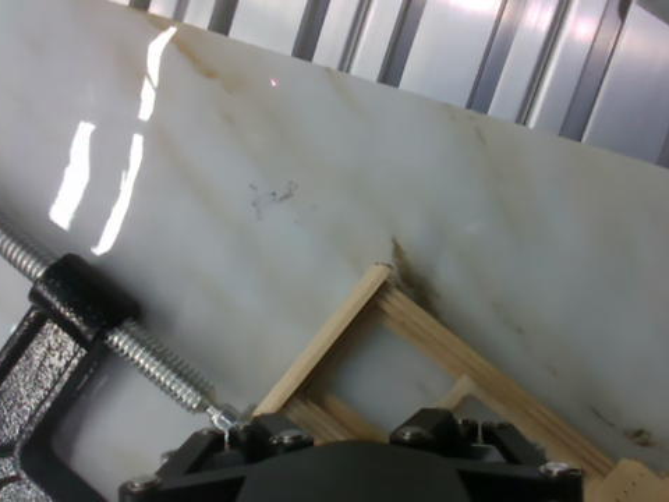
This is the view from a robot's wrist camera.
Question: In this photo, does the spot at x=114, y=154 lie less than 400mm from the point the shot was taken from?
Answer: Yes

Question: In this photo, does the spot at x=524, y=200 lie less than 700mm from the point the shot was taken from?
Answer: Yes

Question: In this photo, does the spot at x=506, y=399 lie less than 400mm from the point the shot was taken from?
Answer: Yes

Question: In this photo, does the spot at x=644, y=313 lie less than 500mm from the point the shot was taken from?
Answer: Yes

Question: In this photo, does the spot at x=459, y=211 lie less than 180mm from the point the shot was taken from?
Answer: No

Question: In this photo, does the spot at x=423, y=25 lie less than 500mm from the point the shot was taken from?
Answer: Yes

